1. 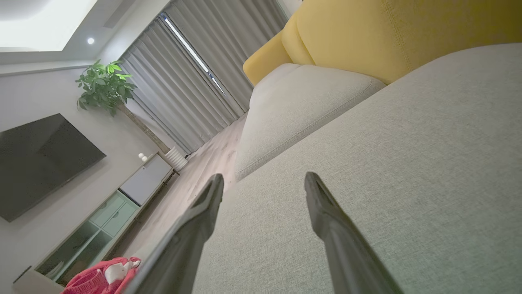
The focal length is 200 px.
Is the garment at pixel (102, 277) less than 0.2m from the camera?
No
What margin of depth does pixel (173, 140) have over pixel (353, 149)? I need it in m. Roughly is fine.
3.68
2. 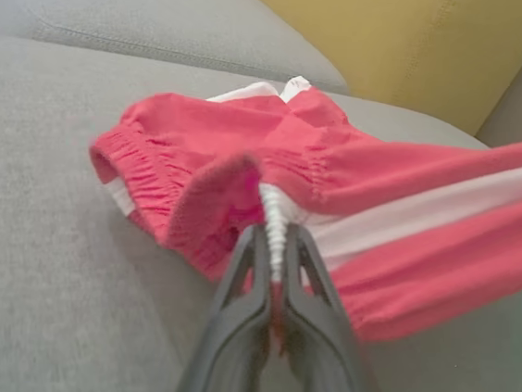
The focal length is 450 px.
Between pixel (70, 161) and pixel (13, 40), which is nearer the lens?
pixel (70, 161)
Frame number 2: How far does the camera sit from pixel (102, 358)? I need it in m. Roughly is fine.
0.17
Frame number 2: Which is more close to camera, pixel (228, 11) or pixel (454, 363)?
pixel (454, 363)
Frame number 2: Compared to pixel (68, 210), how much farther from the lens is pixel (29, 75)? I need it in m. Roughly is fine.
0.10
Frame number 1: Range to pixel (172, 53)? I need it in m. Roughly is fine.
3.31
